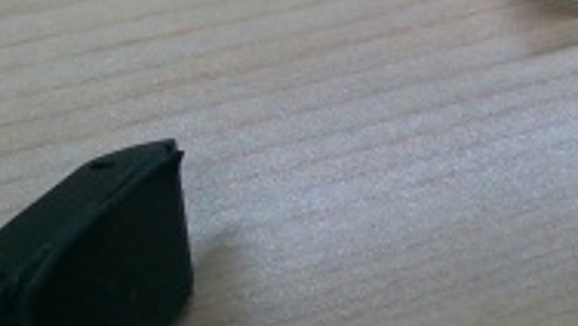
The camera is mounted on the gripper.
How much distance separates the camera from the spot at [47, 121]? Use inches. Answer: 4.8
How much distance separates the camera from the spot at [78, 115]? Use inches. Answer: 4.8
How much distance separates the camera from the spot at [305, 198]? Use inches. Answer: 4.2
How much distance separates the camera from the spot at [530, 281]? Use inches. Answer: 3.8
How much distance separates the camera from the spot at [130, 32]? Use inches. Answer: 5.0
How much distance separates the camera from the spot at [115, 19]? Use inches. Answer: 5.1
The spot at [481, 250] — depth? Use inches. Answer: 3.9
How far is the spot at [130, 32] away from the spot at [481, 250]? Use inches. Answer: 2.9
